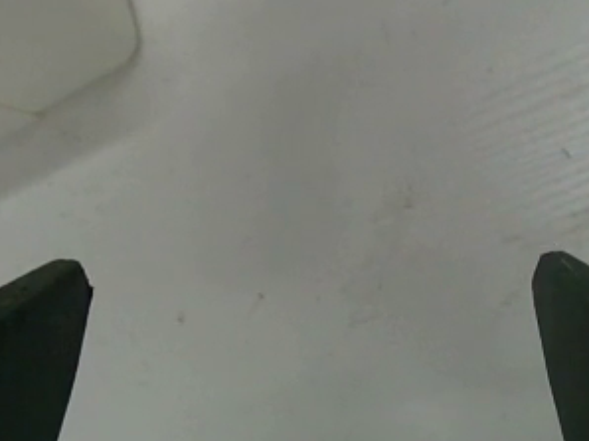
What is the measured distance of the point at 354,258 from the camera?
0.263 meters

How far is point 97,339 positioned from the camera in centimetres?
30.3

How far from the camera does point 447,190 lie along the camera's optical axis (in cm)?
25.2

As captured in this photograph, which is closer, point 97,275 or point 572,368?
point 572,368

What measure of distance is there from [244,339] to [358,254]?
0.051m

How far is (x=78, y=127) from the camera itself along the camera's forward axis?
1.042 ft

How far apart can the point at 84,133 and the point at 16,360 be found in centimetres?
20.7

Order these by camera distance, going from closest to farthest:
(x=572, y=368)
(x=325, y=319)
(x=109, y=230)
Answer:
1. (x=572, y=368)
2. (x=325, y=319)
3. (x=109, y=230)

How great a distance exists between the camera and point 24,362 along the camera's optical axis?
4.87 inches

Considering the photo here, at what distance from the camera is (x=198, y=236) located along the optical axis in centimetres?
28.9

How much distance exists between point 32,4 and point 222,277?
0.111 meters

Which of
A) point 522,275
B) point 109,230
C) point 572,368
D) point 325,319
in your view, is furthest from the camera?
point 109,230

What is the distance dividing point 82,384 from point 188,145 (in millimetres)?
99

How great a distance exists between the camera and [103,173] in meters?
0.310

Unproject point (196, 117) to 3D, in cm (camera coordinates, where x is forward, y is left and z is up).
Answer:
(29.5, 3.6, 3.9)

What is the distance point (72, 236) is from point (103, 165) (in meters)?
0.031

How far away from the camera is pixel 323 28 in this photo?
10.88 inches

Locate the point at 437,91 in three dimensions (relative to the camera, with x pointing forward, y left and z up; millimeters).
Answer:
(256, -48, 43)

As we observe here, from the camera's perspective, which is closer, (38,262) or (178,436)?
(178,436)

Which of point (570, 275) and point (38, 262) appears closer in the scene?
point (570, 275)

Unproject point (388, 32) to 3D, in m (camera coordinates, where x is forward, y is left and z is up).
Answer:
(0.266, -0.033, 0.065)

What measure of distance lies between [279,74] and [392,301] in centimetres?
9.1

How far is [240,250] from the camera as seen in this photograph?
28.2cm
